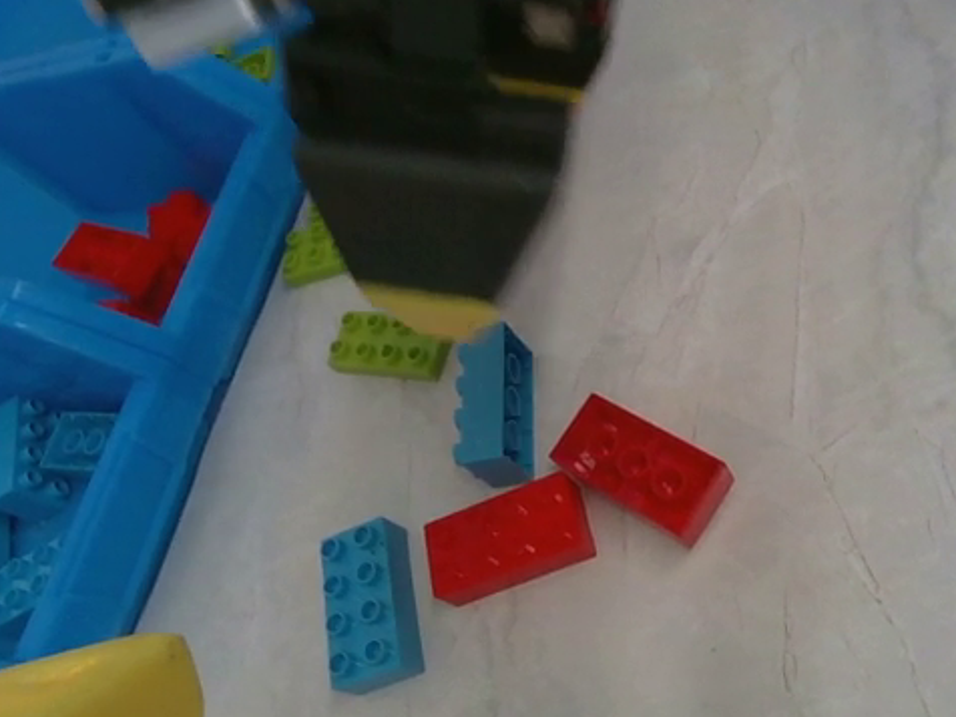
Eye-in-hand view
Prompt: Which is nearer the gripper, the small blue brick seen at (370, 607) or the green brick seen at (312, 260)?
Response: the small blue brick

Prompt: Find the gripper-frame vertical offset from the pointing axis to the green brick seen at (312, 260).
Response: down by 5.8 cm

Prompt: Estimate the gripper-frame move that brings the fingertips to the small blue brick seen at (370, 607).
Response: left by 8.6 cm, down by 14.7 cm and forward by 17.4 cm

